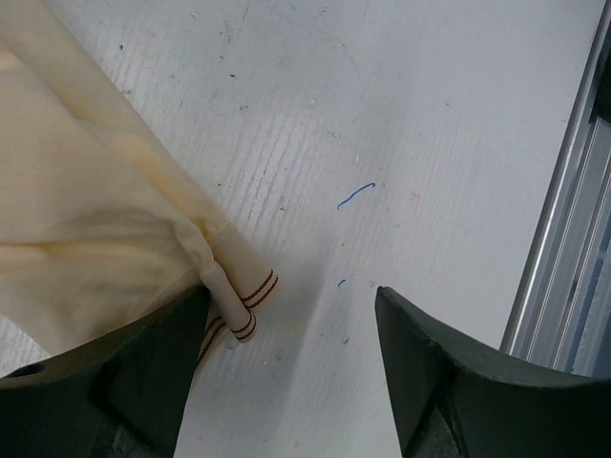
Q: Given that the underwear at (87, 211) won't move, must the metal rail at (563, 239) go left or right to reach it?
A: left
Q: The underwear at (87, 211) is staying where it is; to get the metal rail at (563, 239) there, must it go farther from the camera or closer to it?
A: closer
